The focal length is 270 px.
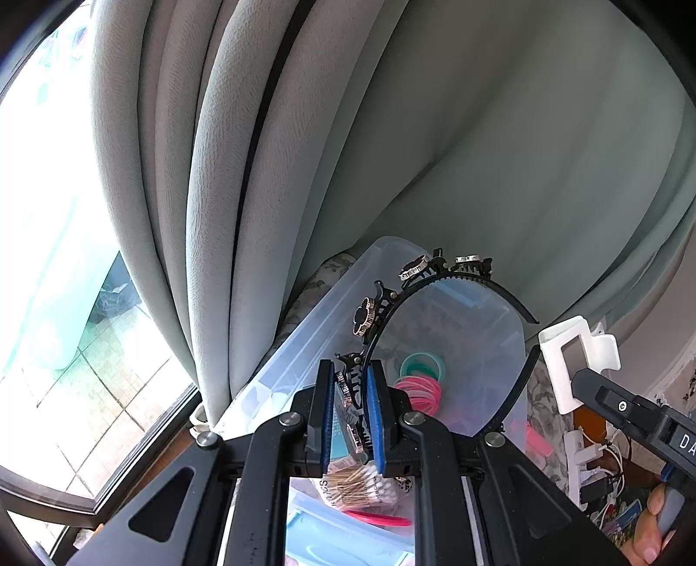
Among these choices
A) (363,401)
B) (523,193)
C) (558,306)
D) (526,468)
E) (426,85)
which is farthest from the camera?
(558,306)

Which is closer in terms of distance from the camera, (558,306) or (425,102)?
(425,102)

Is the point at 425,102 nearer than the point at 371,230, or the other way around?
the point at 425,102

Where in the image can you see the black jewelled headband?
(435,278)

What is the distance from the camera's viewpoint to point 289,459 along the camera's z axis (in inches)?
2.47

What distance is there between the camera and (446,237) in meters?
0.368

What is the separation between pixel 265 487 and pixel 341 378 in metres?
0.068

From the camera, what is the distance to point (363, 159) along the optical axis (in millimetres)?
295

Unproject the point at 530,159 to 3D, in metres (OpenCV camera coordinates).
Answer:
(0.227, -0.171, 0.240)

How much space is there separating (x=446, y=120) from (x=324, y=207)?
7.73 inches

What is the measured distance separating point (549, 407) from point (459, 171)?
1.447 feet

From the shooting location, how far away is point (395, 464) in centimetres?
6.2

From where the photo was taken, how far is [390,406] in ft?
0.264

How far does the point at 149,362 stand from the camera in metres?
0.680

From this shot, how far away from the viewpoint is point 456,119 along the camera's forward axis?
250mm

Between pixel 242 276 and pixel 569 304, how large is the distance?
0.476 m

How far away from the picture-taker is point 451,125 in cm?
25.7

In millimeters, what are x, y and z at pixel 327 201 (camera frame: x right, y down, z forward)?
(-26, -125, 332)
